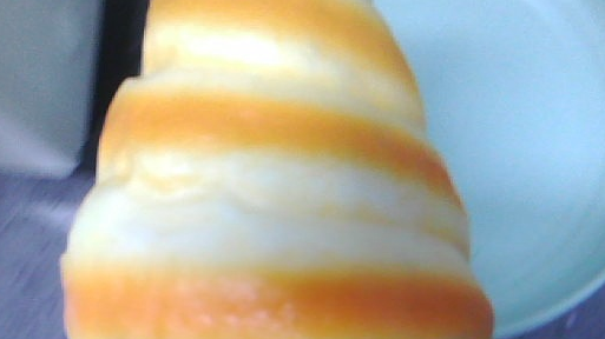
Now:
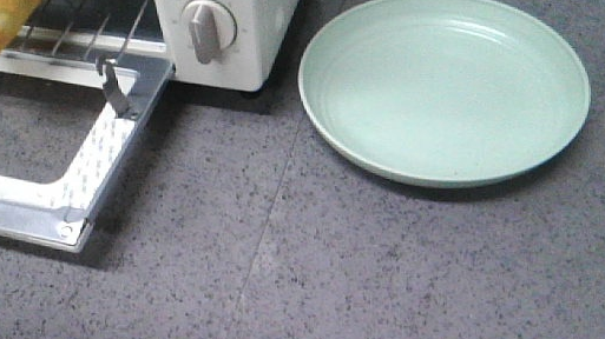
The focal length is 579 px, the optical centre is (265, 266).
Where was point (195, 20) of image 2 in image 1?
out of view
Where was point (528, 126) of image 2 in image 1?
[570, 165]
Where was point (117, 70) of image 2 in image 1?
out of view
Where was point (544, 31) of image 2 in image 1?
out of view
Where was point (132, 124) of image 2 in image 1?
out of view
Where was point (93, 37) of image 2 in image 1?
out of view
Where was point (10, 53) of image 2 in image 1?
out of view
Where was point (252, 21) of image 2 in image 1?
[17, 110]
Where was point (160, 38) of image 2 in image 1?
out of view
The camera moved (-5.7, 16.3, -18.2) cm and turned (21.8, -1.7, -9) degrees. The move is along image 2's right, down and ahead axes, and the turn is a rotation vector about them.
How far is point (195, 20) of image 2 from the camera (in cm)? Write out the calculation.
Match in image 1: out of view, so can't triangulate
Estimated depth: about 35.0 cm
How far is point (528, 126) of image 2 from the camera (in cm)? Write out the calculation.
Match in image 1: (570, 165)
Lens distortion: small
With the camera's turn undone = (570, 165) rotated by (-21.8, 1.7, 9) degrees = (594, 440)
Shift in y = 440 - 126 = 314 px
Pixels from centre = 440 - 266 = 174 px
Depth = (focal length * move down - pixels from centre * move ahead) / shift = (579 * 16.3 - 174 * (-18.2)) / 314 = (9437.7 - (-3166.8)) / 314 = 12604.5 / 314 = 40.1 cm
